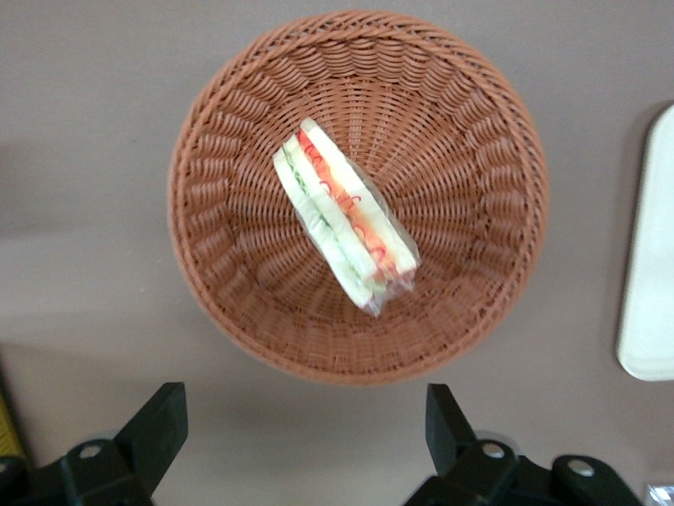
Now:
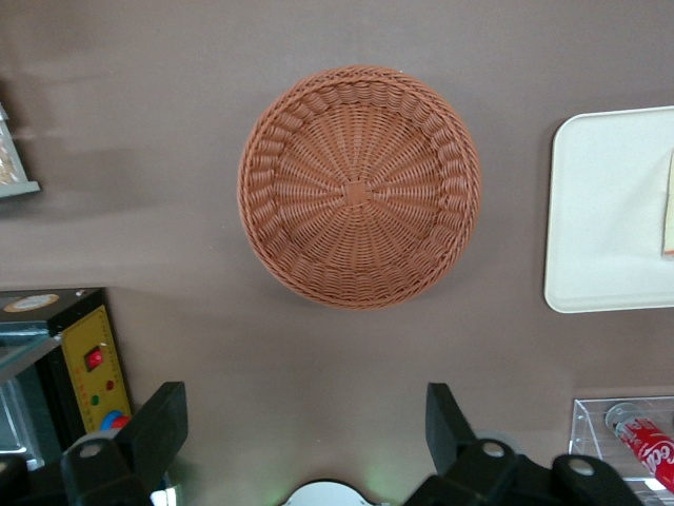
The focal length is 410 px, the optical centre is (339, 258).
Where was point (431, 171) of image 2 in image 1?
[465, 181]
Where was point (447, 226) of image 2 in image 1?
[488, 263]
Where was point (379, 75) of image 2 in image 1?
[391, 27]
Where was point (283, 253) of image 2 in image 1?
[244, 303]
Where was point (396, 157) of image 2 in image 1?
[413, 160]
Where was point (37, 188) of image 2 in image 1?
out of view
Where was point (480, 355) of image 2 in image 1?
[523, 432]
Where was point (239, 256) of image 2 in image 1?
[184, 302]
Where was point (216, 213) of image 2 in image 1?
[147, 242]
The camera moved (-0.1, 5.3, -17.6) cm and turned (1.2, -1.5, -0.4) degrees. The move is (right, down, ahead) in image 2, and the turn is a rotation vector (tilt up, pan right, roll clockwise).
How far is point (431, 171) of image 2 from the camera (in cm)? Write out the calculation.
Same point in image 1: (465, 181)
Lens distortion: small
Without the rotation = (465, 181) rotated by (-1.2, 1.5, 0.4) degrees = (477, 190)
Shift in x = 477 - 431 = 46 px
Pixels from centre = 477 - 339 = 138 px
Depth = (focal length * move right - pixels from centre * move ahead) / shift = (410 * (-0.1) - 138 * (-17.6)) / 46 = (-41 - (-2428.8)) / 46 = 2387.8 / 46 = 51.9 cm
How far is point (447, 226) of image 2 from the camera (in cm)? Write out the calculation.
Same point in image 1: (488, 263)
Lens distortion: small
Without the rotation = (488, 263) rotated by (-1.2, 1.5, 0.4) degrees = (500, 273)
Shift in x = 500 - 447 = 53 px
Pixels from centre = 500 - 339 = 161 px
Depth = (focal length * move right - pixels from centre * move ahead) / shift = (410 * (-0.1) - 161 * (-17.6)) / 53 = (-41 - (-2833.6)) / 53 = 2792.6 / 53 = 52.7 cm
